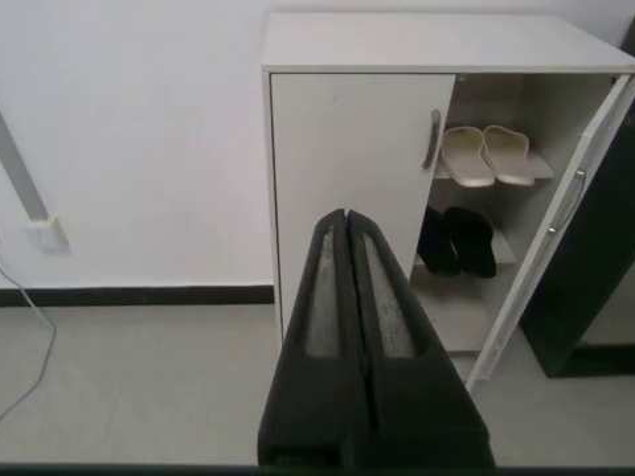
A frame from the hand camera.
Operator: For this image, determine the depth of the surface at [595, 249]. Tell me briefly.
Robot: Depth: 95.3 centimeters.
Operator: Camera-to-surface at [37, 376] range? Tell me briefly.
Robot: Roughly 111.4 centimeters from the viewpoint.
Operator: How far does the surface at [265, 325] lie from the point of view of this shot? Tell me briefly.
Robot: Approximately 125.6 centimeters.
